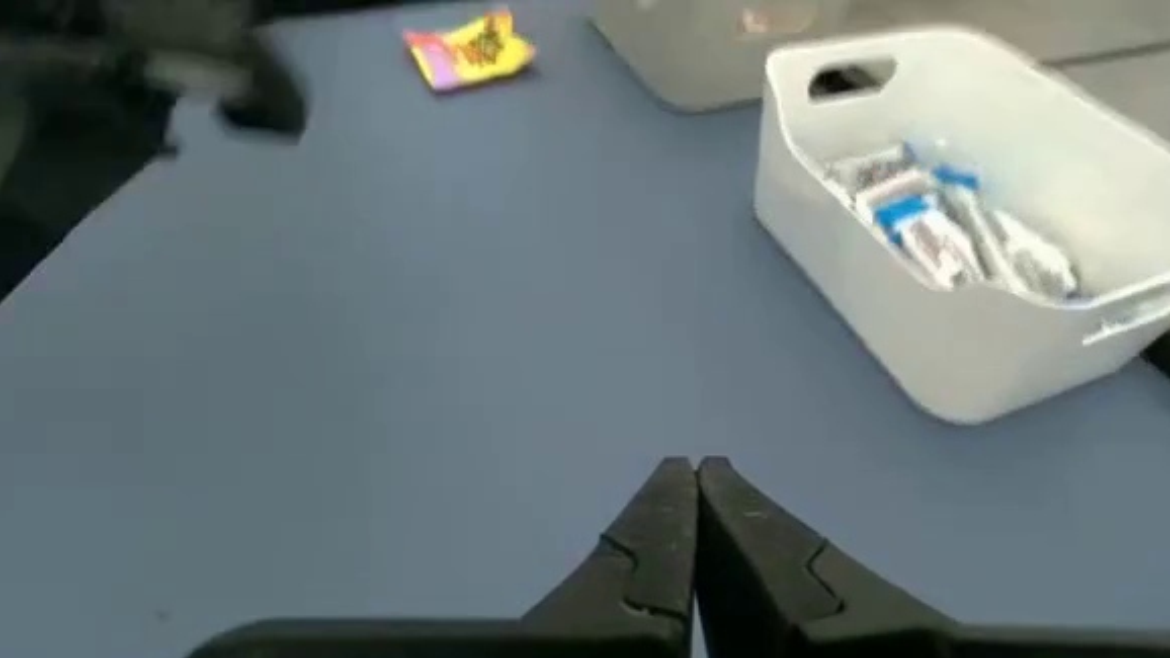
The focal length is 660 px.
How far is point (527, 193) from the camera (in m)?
0.370
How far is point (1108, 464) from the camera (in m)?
0.271
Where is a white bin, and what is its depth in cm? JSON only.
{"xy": [1162, 229], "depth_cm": 28.8}
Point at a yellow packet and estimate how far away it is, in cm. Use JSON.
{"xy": [474, 53], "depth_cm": 45.8}
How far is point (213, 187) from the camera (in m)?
0.357
